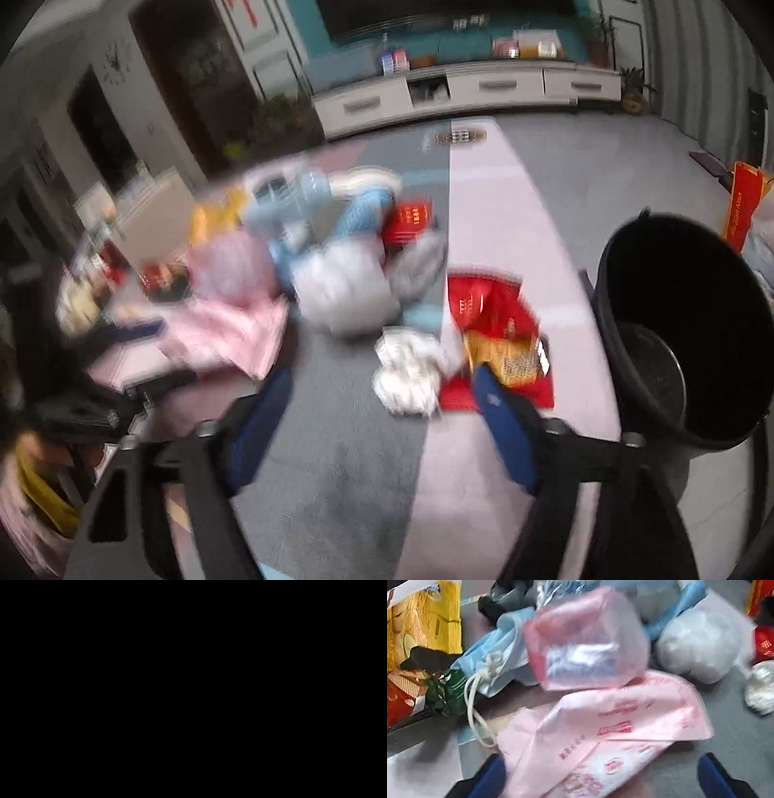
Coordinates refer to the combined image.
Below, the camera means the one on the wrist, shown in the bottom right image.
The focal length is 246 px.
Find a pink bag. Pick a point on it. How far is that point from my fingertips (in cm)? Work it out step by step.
Where the fingertips would meet: at (600, 752), depth ≈ 13.1 cm
Pink bag: at (606, 739), depth ≈ 13.8 cm
Forward = object depth − fingertip depth = 13.8 − 13.1 = 0.7 cm
Right of the fingertips ≈ 0.3 cm
Down from the fingertips ≈ -0.6 cm
Distance = √(forward² + right² + down²) = √(0.7² + 0.3² + (-0.6)²) = 1.0 cm
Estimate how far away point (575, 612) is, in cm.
13.6
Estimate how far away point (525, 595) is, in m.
0.243
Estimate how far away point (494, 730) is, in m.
0.175
